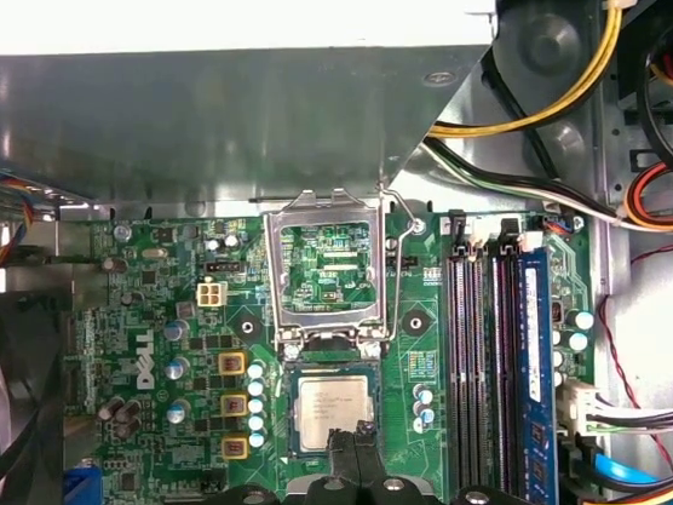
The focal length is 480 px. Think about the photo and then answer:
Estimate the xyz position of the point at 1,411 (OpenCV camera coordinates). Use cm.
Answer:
(-10.5, 5.0, 14.6)

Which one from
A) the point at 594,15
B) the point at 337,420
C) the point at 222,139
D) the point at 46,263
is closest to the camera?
the point at 222,139

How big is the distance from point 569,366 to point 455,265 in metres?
0.069

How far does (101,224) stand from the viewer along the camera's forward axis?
8.35 inches

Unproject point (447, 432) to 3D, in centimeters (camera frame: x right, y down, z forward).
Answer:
(4.9, 8.1, 21.2)

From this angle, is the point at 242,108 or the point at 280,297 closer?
the point at 242,108

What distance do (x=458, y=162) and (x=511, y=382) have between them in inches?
3.84

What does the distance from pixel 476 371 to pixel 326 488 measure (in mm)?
123

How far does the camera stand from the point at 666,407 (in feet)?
0.747

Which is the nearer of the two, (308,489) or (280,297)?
(308,489)

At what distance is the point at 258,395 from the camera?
0.669 ft

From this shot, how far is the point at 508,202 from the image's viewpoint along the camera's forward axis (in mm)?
225

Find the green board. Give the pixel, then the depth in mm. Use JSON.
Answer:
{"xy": [145, 328], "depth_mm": 211}

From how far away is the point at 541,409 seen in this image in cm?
18.8

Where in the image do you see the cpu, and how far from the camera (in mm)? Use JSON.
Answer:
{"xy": [332, 405], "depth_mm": 205}

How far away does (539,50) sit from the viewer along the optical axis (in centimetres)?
23.4

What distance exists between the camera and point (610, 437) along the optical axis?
0.735 ft

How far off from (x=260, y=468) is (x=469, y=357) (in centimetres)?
10.4

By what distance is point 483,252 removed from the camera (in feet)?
0.668
